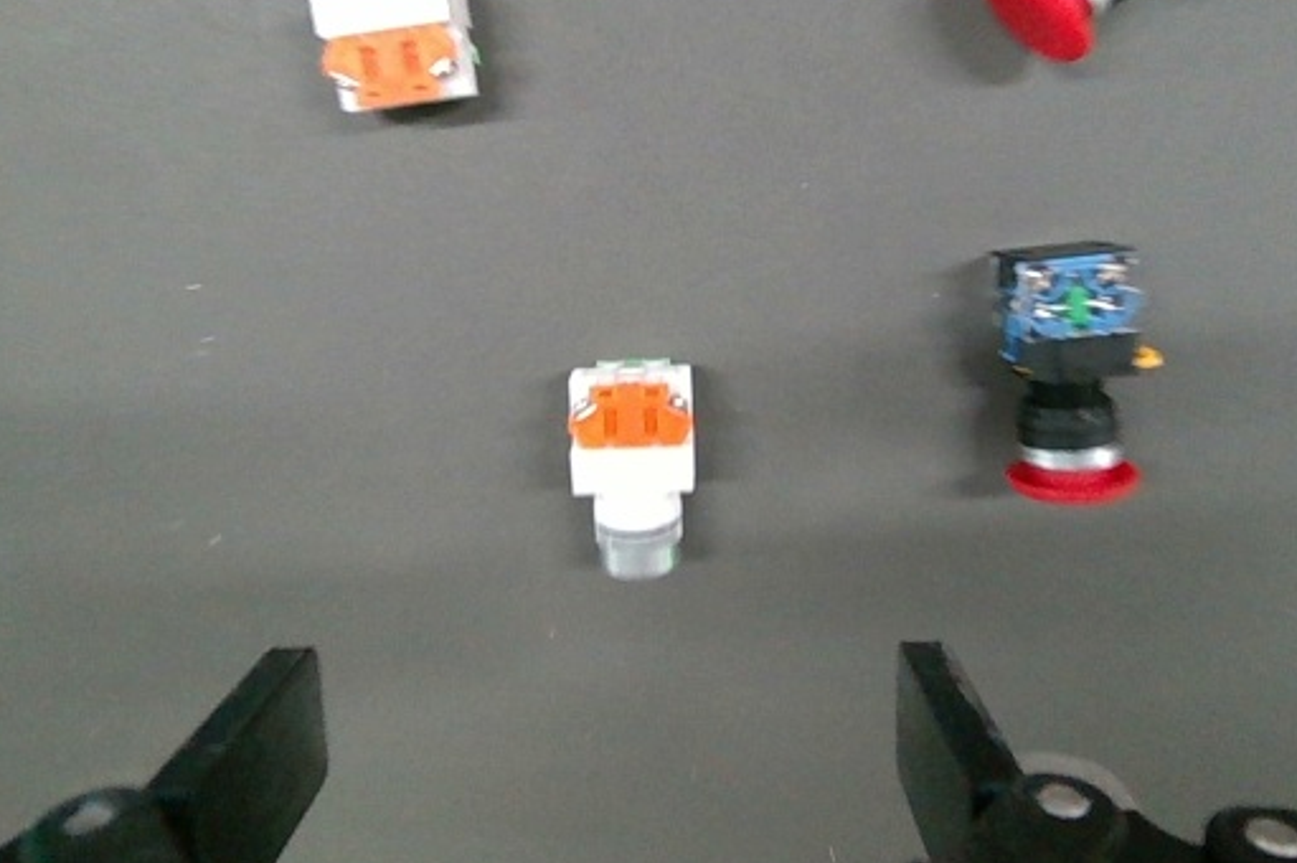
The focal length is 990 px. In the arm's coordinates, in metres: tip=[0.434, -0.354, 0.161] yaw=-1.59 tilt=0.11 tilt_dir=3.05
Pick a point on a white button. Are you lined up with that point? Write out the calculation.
White button: at (630, 455)
Going straight down, the gripper lands at: (643, 464)
Error right in the picture ≈ -0.003 m
Error up in the picture ≈ 0.003 m
Picture right, in the arm's axes = (cos(yaw), sin(yaw)) = (cos(-1.59), sin(-1.59)) = (-0.019, -1.000)
Picture up, in the arm's axes = (-sin(yaw), cos(yaw)) = (1.000, -0.019)
Move = error right · picture right + error up · picture up = -0.003 · (-0.019, -1.000) + 0.003 · (1.000, -0.019) = (0.003, 0.003) m
Target = tip + move = (0.434, -0.354) + (0.003, 0.003) = (0.437, -0.351) m
Length of the move = √(0.003² + 0.003²) = 0.004 m
Lined up (within 0.02 m)? 0.004 < 0.02, so yes
